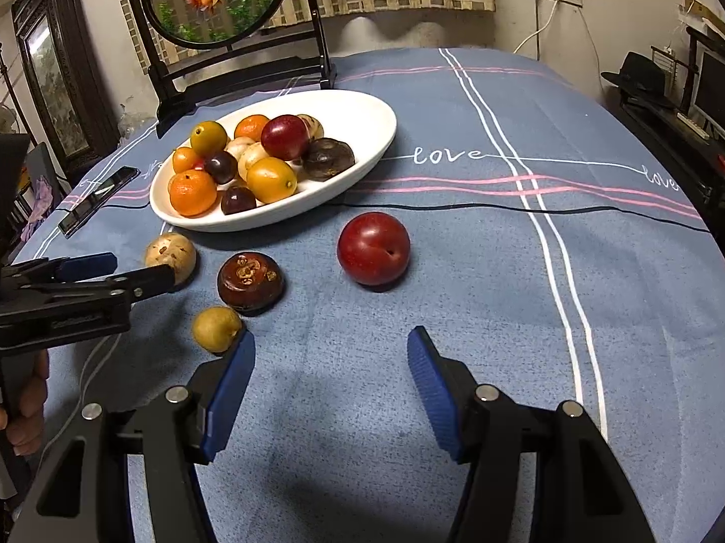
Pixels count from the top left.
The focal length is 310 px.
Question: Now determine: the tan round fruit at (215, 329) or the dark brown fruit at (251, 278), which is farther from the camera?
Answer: The dark brown fruit

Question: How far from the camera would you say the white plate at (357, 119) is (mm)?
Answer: Approx. 308 mm

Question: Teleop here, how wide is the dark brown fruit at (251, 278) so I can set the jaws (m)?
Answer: Approx. 0.040 m

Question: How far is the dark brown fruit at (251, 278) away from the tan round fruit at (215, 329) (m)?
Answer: Approx. 0.039 m

